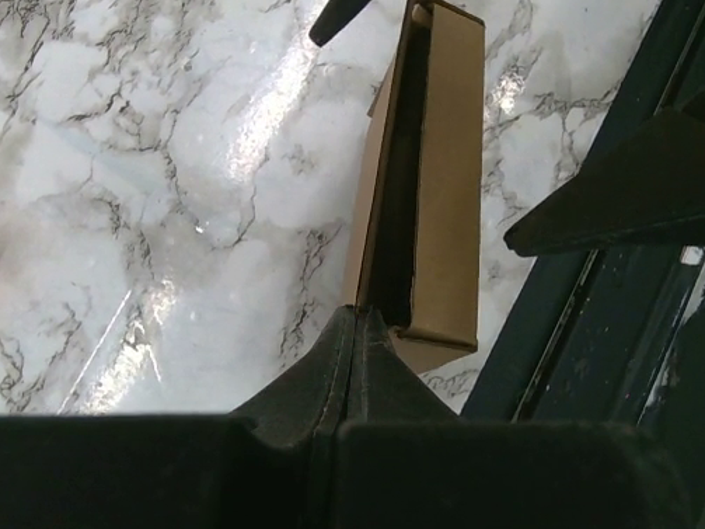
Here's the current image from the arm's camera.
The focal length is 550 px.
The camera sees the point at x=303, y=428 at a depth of 7.2 centimeters.
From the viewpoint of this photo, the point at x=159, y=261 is 27.3 centimeters away.
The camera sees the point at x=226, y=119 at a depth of 28.2 centimeters.
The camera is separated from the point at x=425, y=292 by 15.8 centimeters.
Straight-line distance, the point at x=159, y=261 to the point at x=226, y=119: 7.9 centimeters.
